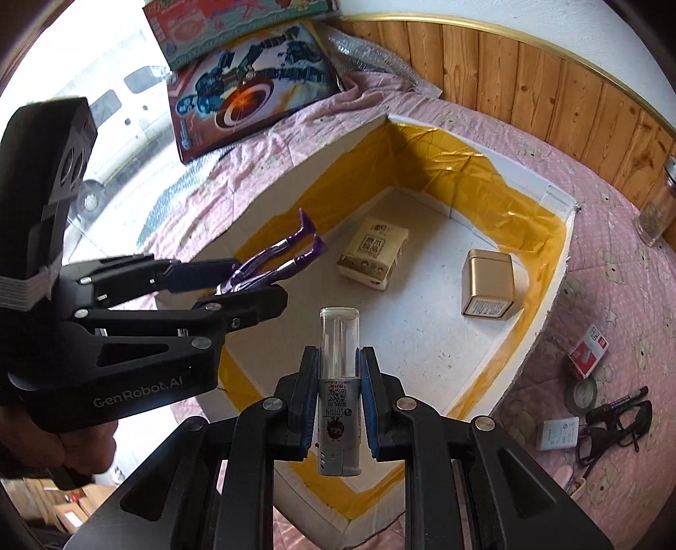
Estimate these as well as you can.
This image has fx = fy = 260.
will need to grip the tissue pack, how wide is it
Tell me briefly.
Best guess: 5.5 centimetres.
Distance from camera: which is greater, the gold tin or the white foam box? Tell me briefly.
The gold tin lies farther out.
